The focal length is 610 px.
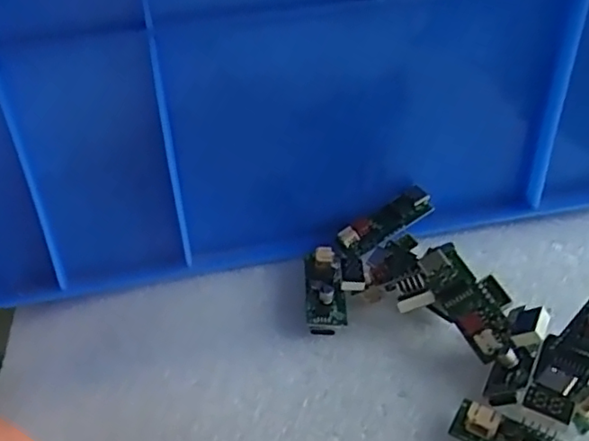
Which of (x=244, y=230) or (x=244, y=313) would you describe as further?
(x=244, y=230)

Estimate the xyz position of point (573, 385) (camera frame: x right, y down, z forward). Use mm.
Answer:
(77, 46, 179)

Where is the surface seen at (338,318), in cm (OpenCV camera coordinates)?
(1.5, 3.4, 21.7)

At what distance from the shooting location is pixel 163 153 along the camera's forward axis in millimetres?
217

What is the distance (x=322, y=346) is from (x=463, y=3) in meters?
0.128

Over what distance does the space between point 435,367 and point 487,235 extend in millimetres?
82

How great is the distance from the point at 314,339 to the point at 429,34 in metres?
0.127

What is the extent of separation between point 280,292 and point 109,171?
0.078 meters

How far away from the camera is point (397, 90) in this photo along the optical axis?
302 mm

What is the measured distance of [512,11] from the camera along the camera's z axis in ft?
0.782

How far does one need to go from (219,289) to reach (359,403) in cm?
7.5

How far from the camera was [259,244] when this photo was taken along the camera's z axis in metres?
0.254

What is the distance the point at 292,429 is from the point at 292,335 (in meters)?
0.040

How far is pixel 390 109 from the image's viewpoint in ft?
1.034

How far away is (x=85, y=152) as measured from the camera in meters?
0.212

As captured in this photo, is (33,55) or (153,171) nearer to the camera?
(33,55)

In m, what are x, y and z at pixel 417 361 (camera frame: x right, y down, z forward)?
(0.040, 0.046, 0.206)

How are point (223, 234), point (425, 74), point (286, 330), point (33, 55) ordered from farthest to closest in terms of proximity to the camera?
point (425, 74) → point (223, 234) → point (286, 330) → point (33, 55)

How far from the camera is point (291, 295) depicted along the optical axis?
231mm

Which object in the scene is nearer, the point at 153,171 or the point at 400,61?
the point at 153,171

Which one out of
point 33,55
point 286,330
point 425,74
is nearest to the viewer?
point 33,55

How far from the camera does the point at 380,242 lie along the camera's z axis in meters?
0.242

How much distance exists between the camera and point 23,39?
0.186 metres
